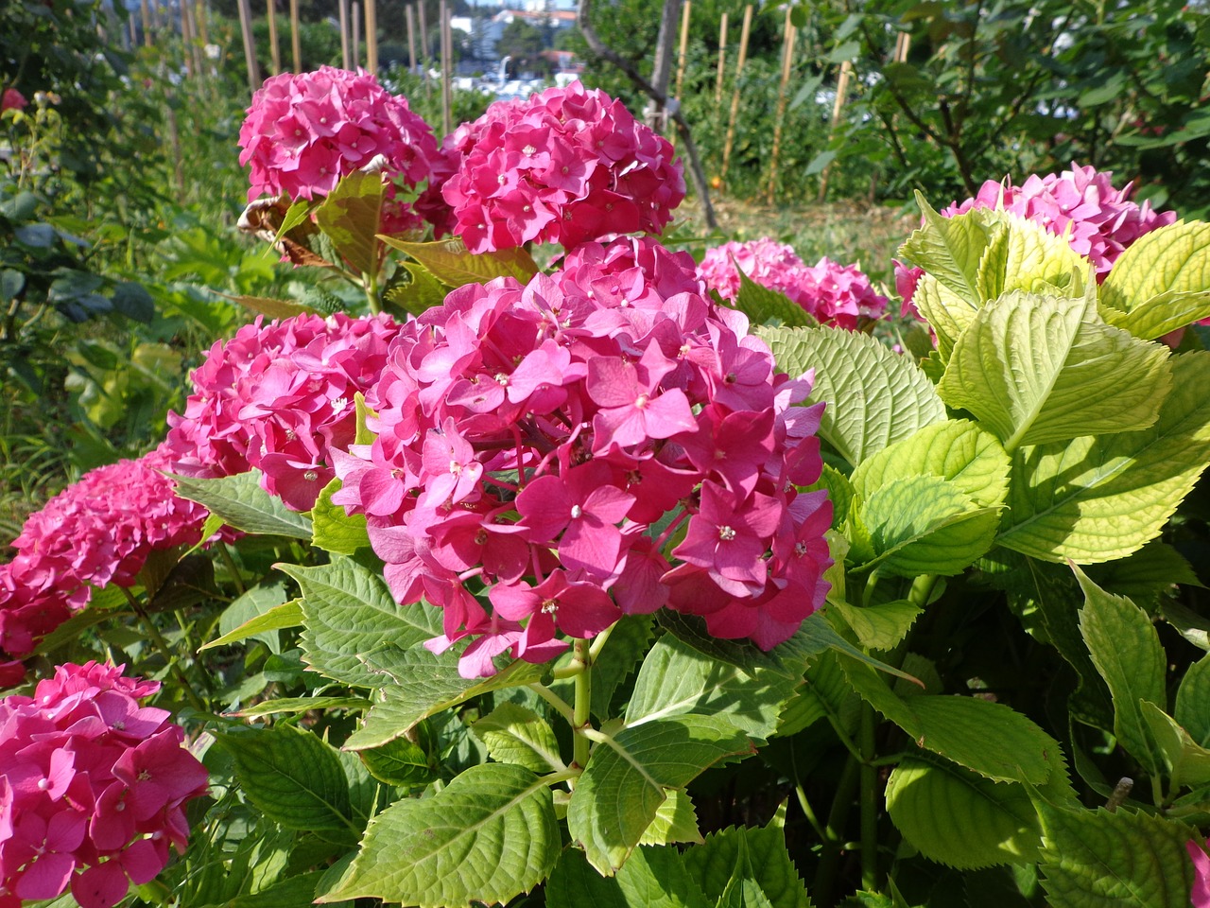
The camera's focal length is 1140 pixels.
- distance from camera to the green stem located at (582, 706)? In mm, please. No need to be exact. Number only.
= 439
- distance from camera to the green leaf located at (1051, 372)? In mm, please. No need to be exact. Number only.
= 437
- distance from camera to the spot at pixel (741, 616)? In mm, please. No need to be exact. Number only.
= 377
- distance from camera to the spot at pixel (681, 674)? In mm, please. No need to be exact. Number only.
= 462
- distance from camera to the spot at pixel (860, 399)? In mm, please. No need to be exact. Number only.
= 526
